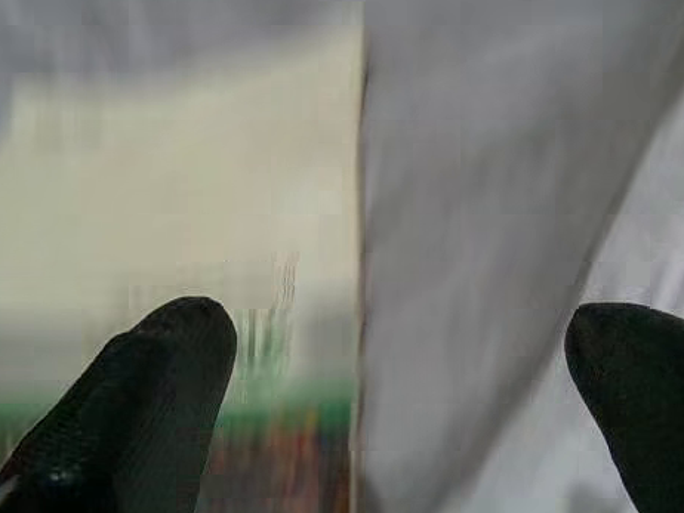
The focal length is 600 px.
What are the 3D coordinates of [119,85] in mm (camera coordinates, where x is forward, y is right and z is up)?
(315, -114, 88)

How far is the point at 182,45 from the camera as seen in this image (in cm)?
31.0

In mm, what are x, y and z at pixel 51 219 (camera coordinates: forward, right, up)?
(259, -123, 15)

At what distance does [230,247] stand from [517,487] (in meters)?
0.13

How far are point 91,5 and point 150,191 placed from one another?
183mm

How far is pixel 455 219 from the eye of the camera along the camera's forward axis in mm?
192

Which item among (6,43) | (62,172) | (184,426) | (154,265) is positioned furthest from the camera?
(6,43)

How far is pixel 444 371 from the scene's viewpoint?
6.93 inches

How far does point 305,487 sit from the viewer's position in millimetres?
171

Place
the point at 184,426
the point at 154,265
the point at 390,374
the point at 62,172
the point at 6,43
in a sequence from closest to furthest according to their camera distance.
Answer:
the point at 184,426
the point at 390,374
the point at 154,265
the point at 62,172
the point at 6,43

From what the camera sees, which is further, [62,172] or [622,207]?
[62,172]

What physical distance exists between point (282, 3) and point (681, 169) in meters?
0.20

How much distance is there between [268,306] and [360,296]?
0.107 feet

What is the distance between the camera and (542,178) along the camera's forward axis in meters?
0.20

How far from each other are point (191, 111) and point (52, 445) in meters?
0.23

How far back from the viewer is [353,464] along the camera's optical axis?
0.563ft

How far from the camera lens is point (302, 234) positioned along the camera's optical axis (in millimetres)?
209

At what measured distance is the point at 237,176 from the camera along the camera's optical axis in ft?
0.78

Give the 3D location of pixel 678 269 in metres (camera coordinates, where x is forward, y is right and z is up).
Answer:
(0.193, 0.112, -0.004)

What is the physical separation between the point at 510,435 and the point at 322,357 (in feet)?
0.22

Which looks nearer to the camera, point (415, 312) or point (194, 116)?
point (415, 312)

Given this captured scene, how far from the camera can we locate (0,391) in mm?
214
